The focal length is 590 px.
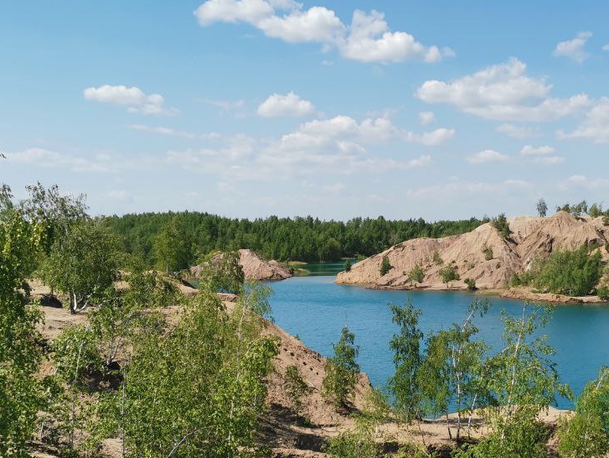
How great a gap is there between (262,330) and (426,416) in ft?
50.5

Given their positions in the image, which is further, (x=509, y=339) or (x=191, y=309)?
(x=191, y=309)

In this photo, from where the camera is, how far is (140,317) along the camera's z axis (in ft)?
103

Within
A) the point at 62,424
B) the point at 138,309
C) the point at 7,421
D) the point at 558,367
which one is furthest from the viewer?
the point at 558,367

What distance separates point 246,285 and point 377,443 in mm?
15778

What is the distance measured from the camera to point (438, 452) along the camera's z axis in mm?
37913

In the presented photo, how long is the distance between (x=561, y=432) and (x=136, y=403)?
2225cm

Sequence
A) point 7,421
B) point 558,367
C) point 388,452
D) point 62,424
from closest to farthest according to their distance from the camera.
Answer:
point 7,421
point 62,424
point 388,452
point 558,367

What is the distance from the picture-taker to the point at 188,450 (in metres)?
21.8

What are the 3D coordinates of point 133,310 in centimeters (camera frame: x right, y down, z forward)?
(-818, 409, 2976)

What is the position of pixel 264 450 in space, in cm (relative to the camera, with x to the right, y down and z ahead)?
(-199, 1110, 2897)

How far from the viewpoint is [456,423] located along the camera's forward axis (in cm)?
4840

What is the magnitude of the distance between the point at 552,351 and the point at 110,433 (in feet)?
56.7

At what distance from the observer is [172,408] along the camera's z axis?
804 inches

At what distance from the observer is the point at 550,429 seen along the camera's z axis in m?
38.7

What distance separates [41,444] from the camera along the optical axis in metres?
18.1

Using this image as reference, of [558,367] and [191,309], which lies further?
[558,367]

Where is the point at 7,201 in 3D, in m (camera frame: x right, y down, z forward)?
(-29.30, -2.29, 64.21)

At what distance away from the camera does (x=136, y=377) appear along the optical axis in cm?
2306

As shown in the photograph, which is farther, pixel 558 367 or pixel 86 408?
pixel 558 367

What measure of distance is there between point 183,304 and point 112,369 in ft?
22.6

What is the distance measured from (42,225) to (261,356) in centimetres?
1027

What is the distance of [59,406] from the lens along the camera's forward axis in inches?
763
